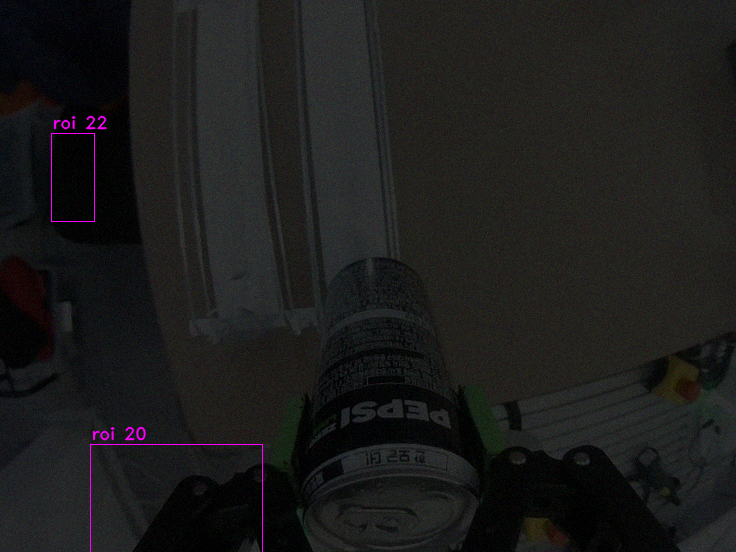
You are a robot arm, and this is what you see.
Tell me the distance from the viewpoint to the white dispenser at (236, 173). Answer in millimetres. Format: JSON {"estimate_mm": 388}
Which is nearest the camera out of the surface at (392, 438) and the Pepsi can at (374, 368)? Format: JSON {"estimate": "surface at (392, 438)"}
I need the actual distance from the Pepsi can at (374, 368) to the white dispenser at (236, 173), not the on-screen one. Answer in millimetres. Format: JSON {"estimate_mm": 326}
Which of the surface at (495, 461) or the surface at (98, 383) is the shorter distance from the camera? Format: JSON {"estimate": "surface at (495, 461)"}
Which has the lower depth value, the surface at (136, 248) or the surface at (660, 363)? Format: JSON {"estimate": "surface at (660, 363)"}
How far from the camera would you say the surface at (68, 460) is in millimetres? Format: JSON {"estimate_mm": 1146}
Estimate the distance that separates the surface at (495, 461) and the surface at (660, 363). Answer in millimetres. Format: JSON {"estimate_mm": 738}
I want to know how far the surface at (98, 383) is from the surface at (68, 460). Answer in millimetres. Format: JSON {"estimate_mm": 329}
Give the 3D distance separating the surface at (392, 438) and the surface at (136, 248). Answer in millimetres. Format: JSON {"estimate_mm": 1439}
